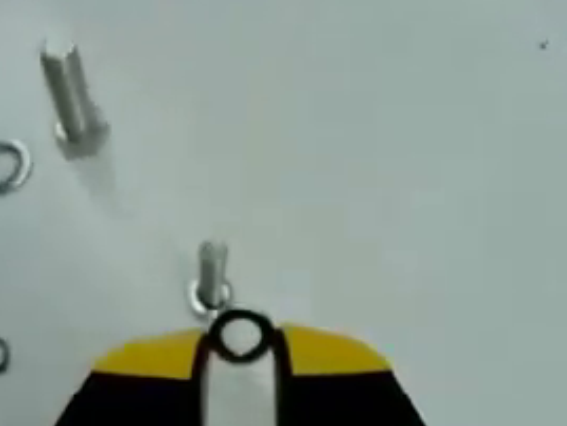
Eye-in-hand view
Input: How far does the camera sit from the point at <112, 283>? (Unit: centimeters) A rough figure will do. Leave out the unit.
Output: 20
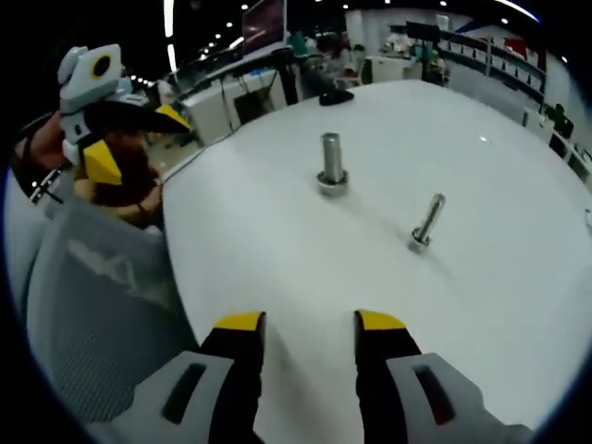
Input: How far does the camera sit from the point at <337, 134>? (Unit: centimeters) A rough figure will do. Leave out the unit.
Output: 17
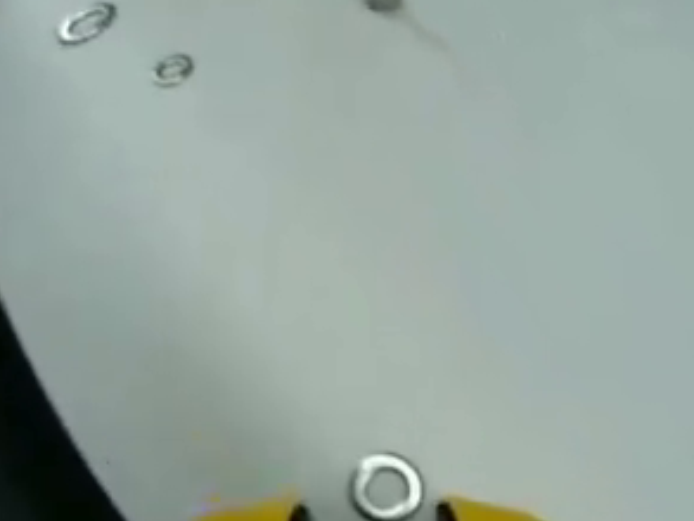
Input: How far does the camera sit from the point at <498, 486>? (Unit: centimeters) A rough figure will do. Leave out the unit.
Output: 13
